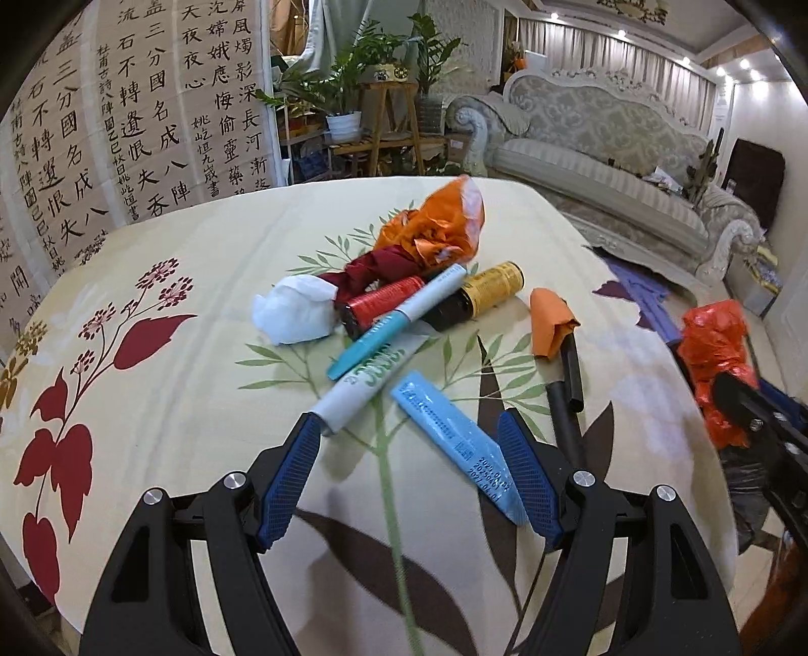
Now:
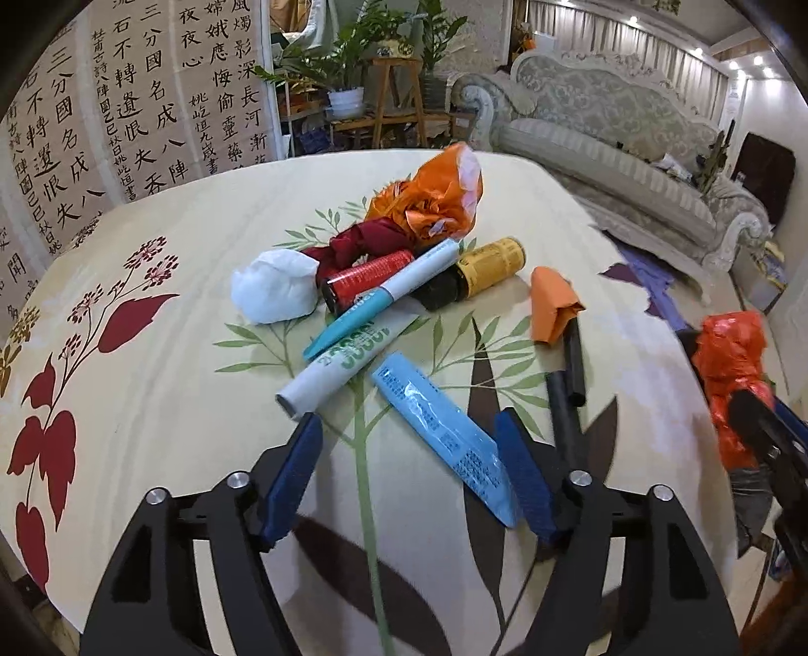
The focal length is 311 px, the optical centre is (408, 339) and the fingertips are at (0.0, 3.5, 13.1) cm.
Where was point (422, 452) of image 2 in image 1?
[439, 459]
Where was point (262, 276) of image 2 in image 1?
[287, 300]
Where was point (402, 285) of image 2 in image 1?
[417, 309]
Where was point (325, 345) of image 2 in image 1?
[350, 366]
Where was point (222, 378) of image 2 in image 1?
[245, 395]
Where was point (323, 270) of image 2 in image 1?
[341, 295]
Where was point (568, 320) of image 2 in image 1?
[565, 335]
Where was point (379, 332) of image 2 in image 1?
[395, 352]
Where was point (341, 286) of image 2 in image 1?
[360, 310]
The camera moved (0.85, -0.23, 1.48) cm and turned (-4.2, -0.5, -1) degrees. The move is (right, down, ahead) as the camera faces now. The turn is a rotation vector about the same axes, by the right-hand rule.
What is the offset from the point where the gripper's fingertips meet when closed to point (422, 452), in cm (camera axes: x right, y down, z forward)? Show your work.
Match in image 1: (439, 459)
Lens distortion: too large to triangulate
Estimated depth ≈ 12.3 cm
Right of the camera ≈ 0.6 cm
Down from the camera ≈ 4.7 cm
Offset = (right, down, depth) − fingertips = (0.6, 4.7, 12.3) − (0.0, 3.5, 13.1) = (0.6, 1.2, -0.8) cm
Would closing now pinch that exact spot? yes
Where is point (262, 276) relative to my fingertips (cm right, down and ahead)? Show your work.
Match in image 1: (287, 300)
Lens distortion: too large to triangulate
Estimated depth ≈ 13.9 cm
Right of the camera ≈ -7.2 cm
Down from the camera ≈ -3.1 cm
Offset = (right, down, depth) − fingertips = (-7.2, -3.1, 13.9) − (0.0, 3.5, 13.1) = (-7.2, -6.6, 0.8) cm
Would closing now pinch that exact spot? no
